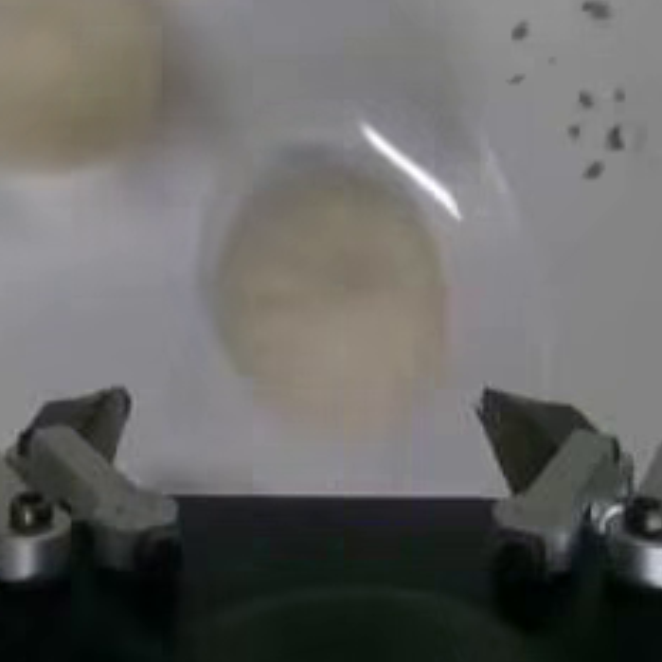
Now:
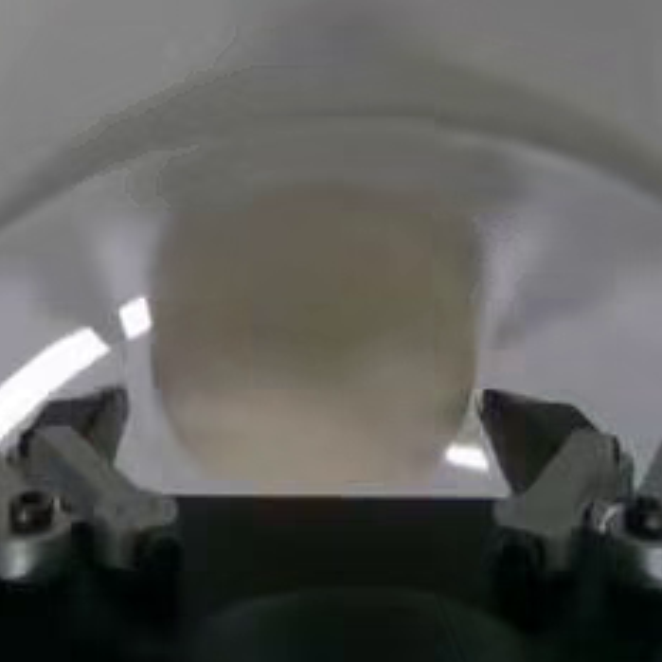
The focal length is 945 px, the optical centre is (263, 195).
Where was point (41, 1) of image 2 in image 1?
out of view
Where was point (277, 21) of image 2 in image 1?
out of view
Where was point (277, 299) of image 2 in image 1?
[16, 28]
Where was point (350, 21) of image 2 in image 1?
out of view
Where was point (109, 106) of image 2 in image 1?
out of view
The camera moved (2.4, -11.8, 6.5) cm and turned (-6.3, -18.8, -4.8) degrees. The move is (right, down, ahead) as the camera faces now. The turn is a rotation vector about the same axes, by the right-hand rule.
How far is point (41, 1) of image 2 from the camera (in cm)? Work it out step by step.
Same point in image 1: out of view, so can't triangulate
Estimated depth ~ 26.6 cm
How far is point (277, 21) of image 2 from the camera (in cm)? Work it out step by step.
Same point in image 1: out of view, so can't triangulate
Estimated depth ~ 26.6 cm
